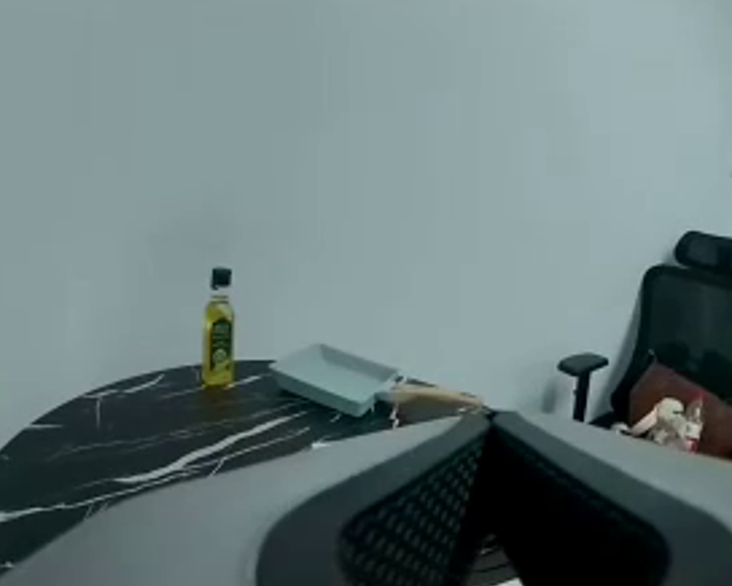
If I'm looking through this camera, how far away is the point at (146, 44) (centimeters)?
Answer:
It's about 89.6 centimeters away.
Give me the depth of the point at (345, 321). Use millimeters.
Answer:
I'd say 1147 millimeters.
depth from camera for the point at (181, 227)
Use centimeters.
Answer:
Roughly 102.7 centimeters from the viewpoint.
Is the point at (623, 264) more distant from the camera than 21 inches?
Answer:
Yes.
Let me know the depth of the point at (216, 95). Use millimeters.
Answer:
Roughly 952 millimeters.
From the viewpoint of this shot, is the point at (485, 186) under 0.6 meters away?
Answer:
No.
